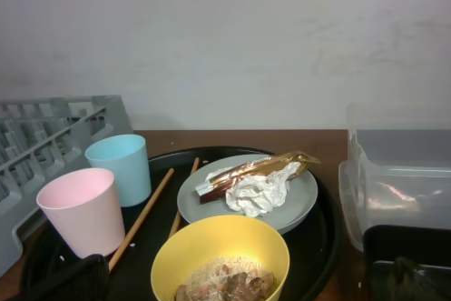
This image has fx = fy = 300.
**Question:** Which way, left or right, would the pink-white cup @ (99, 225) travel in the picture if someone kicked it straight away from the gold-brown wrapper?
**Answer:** left

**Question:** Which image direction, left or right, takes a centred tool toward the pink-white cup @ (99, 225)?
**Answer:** left

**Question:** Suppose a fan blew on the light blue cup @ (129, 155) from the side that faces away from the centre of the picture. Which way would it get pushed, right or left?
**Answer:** right

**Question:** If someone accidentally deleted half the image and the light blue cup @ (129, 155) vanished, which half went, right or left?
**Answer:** left

